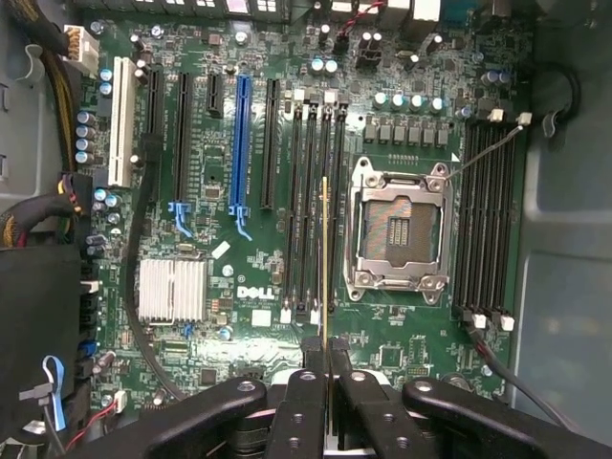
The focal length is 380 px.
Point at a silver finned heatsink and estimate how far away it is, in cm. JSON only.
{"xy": [173, 286], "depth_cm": 26.3}
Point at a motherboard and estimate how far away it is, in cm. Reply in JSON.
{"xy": [294, 124], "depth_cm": 26.6}
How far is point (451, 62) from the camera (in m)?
0.271
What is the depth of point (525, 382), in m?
0.266
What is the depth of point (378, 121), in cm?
27.0
